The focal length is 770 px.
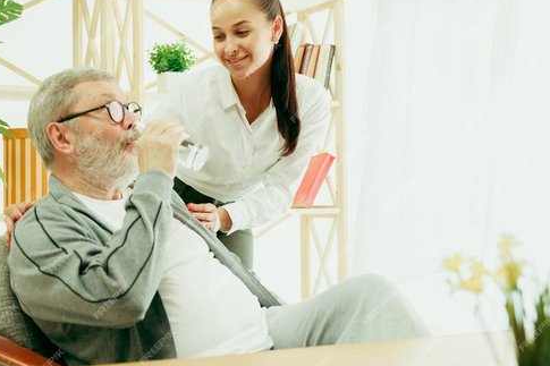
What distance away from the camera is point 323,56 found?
11.4 ft

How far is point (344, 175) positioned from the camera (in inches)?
137

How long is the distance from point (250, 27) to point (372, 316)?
970 mm

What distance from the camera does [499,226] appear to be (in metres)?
3.19

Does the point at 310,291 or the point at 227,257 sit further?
the point at 310,291

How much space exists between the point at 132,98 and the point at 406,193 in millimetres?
1504

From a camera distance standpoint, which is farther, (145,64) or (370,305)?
(145,64)

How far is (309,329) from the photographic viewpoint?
1.68 meters

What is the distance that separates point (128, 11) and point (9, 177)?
0.82 m

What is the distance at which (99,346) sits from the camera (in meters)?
1.51

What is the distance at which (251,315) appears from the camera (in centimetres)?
171

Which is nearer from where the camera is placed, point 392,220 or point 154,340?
point 154,340

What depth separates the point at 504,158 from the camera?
319cm

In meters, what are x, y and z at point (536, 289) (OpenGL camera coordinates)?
(0.23, -0.09, -0.67)

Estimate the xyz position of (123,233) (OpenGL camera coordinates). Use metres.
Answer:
(-0.29, -0.10, -1.47)

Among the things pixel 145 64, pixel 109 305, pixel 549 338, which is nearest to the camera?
pixel 549 338

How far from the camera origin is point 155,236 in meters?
1.48

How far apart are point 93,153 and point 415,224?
229cm

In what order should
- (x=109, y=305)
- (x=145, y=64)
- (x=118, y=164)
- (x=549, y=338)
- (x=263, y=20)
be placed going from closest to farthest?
(x=549, y=338) → (x=109, y=305) → (x=118, y=164) → (x=263, y=20) → (x=145, y=64)

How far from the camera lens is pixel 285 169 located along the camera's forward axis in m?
2.43

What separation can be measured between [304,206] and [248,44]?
1.32m

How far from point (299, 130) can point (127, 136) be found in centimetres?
74

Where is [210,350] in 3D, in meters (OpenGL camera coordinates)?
(-0.13, -0.35, -1.61)
